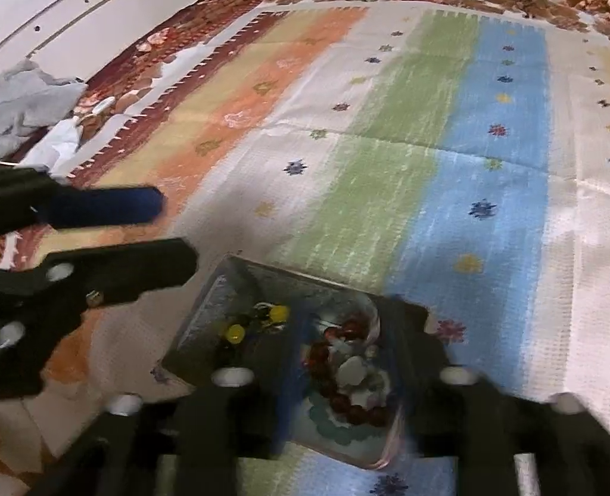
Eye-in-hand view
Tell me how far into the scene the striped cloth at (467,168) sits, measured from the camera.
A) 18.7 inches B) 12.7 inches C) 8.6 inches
B)
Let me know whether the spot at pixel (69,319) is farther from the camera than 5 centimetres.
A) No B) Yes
B)
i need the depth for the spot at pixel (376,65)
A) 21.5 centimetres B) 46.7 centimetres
B)
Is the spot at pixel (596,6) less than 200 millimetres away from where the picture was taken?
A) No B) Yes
A)
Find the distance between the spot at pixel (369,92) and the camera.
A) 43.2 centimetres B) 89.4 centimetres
A)
